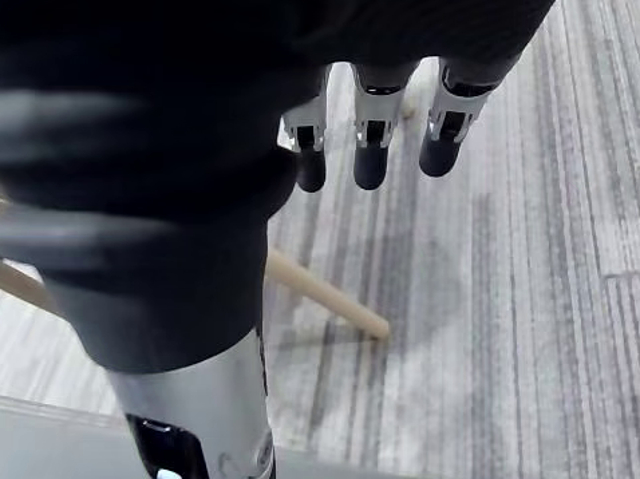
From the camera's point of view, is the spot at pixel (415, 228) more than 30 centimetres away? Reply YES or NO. YES
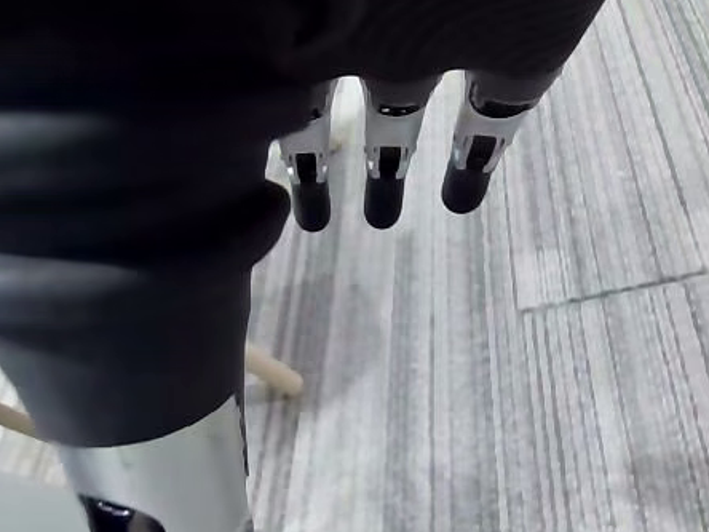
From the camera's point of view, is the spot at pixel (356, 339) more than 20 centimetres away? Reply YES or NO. YES
